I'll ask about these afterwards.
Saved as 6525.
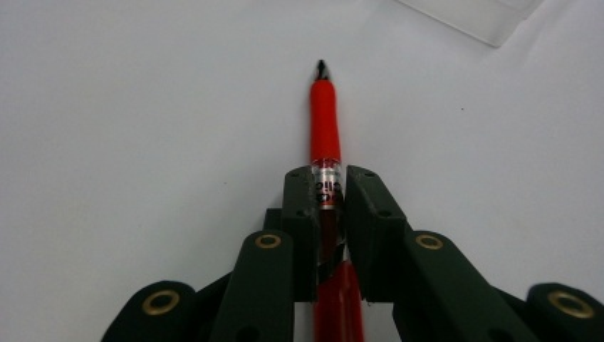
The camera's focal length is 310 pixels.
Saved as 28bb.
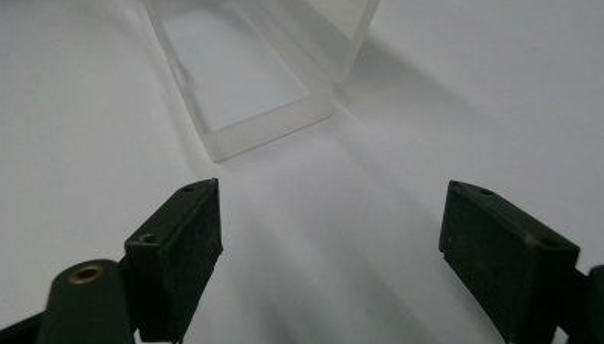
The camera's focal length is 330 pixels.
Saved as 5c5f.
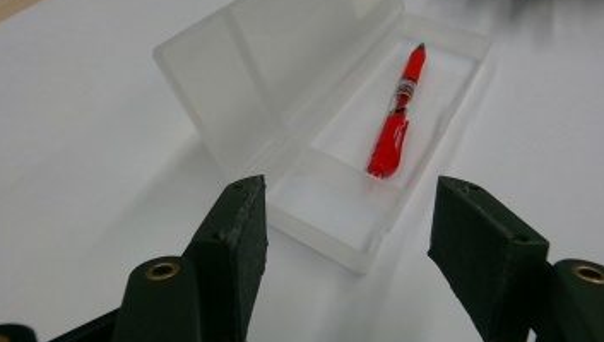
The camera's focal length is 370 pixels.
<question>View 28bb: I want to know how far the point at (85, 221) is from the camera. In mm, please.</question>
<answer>148 millimetres.</answer>
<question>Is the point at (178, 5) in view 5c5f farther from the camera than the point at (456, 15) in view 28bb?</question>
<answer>Yes.</answer>
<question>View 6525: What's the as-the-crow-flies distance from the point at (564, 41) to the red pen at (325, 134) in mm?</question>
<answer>140 millimetres.</answer>
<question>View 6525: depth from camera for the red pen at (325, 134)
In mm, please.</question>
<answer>107 millimetres.</answer>
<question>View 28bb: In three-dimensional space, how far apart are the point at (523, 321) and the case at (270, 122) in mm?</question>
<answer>125 millimetres.</answer>
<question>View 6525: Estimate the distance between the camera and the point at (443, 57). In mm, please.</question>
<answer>153 millimetres.</answer>
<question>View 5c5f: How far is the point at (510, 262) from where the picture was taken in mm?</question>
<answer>70 millimetres.</answer>
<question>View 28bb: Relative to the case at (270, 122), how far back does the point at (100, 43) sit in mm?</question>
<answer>84 millimetres.</answer>
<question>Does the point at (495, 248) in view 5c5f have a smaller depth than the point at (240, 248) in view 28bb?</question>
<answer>Yes.</answer>
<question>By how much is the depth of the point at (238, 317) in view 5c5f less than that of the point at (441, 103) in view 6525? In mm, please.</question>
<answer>65 millimetres.</answer>
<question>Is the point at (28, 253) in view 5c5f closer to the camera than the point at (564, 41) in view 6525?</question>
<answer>No.</answer>
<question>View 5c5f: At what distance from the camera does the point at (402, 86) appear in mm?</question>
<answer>250 millimetres.</answer>
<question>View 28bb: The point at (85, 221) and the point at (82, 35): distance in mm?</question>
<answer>183 millimetres.</answer>
